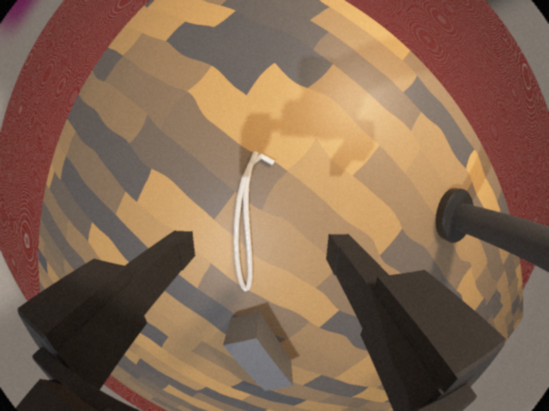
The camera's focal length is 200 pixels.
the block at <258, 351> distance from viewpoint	22.1 centimetres.
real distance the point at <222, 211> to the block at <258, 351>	19.2 centimetres.
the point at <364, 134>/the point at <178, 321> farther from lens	The point at <178, 321>.
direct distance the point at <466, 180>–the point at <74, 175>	69.3 centimetres.
